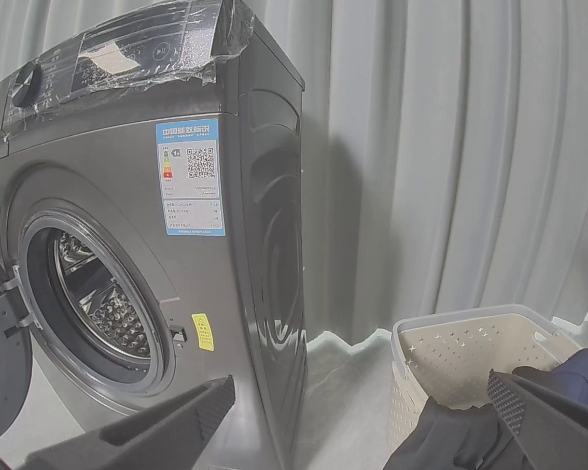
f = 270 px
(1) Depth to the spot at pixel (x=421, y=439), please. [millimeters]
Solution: 289 mm
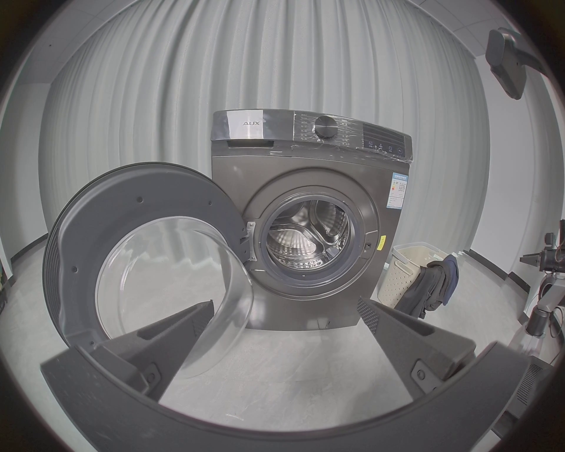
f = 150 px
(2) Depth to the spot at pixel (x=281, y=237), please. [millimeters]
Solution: 766 mm
